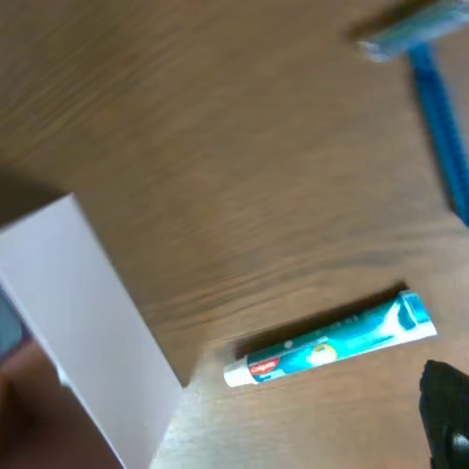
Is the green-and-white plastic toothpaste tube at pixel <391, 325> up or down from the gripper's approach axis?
down
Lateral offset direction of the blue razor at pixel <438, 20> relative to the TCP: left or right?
right
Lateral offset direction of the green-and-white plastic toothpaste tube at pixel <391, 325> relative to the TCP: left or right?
right
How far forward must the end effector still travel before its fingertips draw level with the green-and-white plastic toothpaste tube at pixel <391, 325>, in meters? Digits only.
0.146
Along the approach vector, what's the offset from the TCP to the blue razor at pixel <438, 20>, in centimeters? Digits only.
14.6
